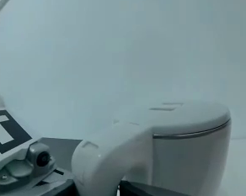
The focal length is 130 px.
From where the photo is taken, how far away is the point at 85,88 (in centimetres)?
66.8

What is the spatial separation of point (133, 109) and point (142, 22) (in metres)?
0.402

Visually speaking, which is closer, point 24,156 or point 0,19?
point 24,156

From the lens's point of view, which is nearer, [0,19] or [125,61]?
[125,61]

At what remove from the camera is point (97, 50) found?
2.037 feet

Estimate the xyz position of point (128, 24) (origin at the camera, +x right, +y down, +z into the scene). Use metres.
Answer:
(0.035, -0.337, 0.566)

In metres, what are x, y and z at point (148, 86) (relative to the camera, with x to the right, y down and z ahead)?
(0.116, -0.054, 0.585)

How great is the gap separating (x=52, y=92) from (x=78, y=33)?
1.305 ft

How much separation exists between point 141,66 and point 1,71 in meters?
1.268

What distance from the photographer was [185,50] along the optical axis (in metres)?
0.526

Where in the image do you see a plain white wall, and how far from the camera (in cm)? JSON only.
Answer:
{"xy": [159, 29], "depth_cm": 53.9}

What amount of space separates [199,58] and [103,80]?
44.2 centimetres

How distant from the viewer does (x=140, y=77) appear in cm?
58.9

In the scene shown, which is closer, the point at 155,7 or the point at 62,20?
the point at 155,7

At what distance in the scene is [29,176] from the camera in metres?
0.085

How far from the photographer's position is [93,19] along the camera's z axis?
1.969 ft

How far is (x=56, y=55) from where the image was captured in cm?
68.9

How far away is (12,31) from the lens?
774 mm
